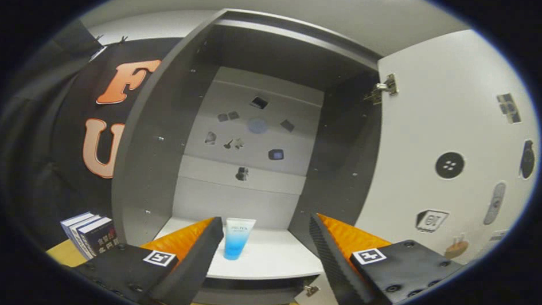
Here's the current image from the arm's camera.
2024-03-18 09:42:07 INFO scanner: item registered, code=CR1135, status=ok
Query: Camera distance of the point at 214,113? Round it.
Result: about 55 centimeters
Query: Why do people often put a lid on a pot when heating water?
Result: A lid traps heat, so the water boils sooner.
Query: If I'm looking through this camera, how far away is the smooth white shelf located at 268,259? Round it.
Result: about 39 centimeters
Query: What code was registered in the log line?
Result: The registered code was CR1135.
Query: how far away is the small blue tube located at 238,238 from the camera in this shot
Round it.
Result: about 33 centimeters
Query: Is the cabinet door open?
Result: Yes, the cabinet door is open.
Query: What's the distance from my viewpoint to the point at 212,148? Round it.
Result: about 55 centimeters
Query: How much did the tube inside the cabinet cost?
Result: Can't tell from the photo.
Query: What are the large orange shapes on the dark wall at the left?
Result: Letters, including F and U.
